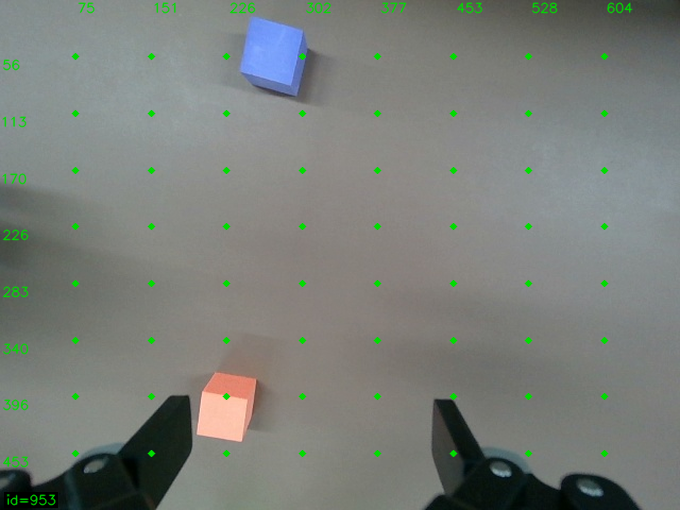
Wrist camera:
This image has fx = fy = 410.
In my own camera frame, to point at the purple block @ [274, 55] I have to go up.
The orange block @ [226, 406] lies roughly 41.9 cm from the fingertips.
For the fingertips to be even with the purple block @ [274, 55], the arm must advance 32.2 cm.
